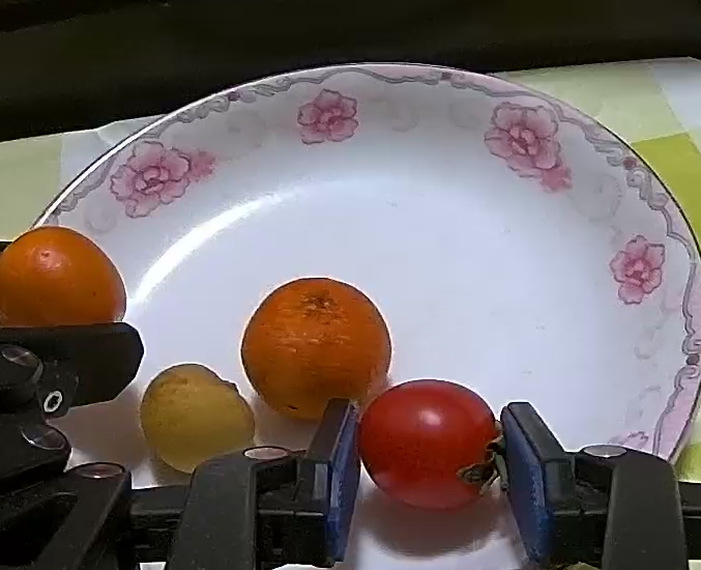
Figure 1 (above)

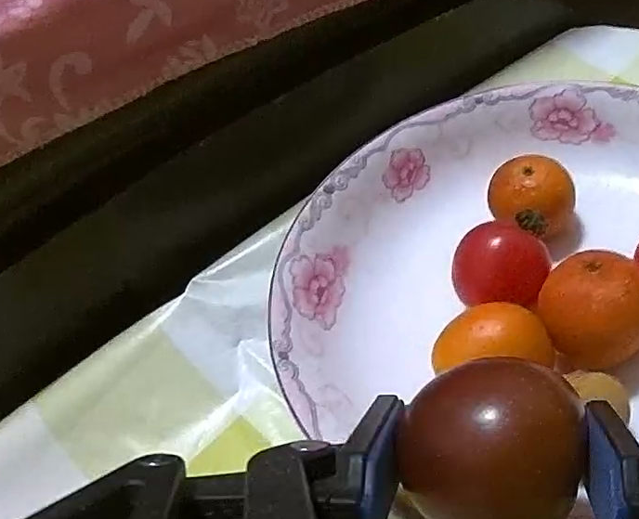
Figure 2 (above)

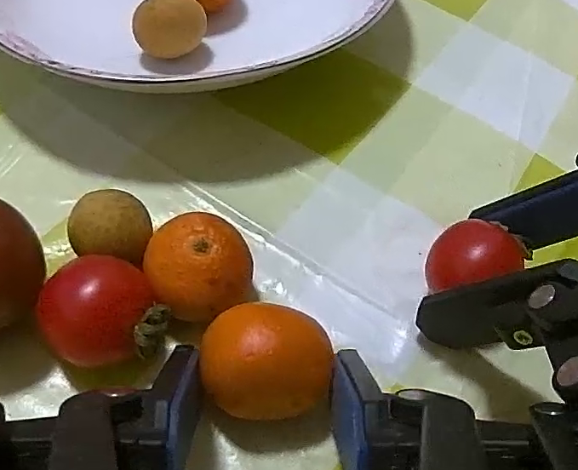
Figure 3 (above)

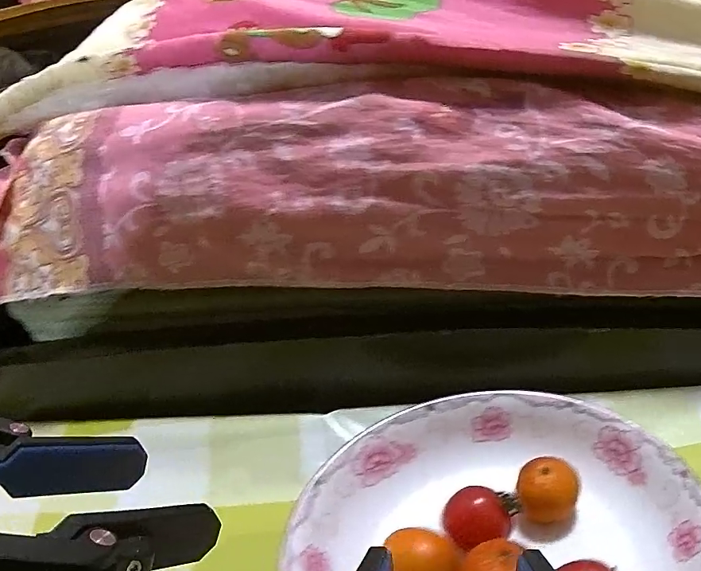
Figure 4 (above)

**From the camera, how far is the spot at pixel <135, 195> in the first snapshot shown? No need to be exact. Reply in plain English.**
Measured from the camera, the spot at pixel <135, 195> in the first snapshot shown is 9 inches away.

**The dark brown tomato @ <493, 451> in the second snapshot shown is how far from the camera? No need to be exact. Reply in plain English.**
Measured from the camera, the dark brown tomato @ <493, 451> in the second snapshot shown is 5 inches away.

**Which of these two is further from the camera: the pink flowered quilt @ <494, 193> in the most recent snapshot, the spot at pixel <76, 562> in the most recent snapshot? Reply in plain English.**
Between the pink flowered quilt @ <494, 193> in the most recent snapshot and the spot at pixel <76, 562> in the most recent snapshot, the object deeper in the scene is the pink flowered quilt @ <494, 193> in the most recent snapshot.

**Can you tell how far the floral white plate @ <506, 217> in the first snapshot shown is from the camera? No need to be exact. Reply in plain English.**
From the lens, the floral white plate @ <506, 217> in the first snapshot shown is about 9 inches away.

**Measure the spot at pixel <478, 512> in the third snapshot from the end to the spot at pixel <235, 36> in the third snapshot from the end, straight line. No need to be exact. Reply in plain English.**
Measured point to point, the spot at pixel <478, 512> in the third snapshot from the end and the spot at pixel <235, 36> in the third snapshot from the end are 8 inches apart.

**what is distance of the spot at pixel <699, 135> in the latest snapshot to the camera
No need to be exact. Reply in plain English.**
The camera is separated from the spot at pixel <699, 135> in the latest snapshot by 11 inches.

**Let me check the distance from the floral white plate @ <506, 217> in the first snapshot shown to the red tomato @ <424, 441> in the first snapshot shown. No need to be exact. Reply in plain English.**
Between the floral white plate @ <506, 217> in the first snapshot shown and the red tomato @ <424, 441> in the first snapshot shown, the distance is 4 inches.

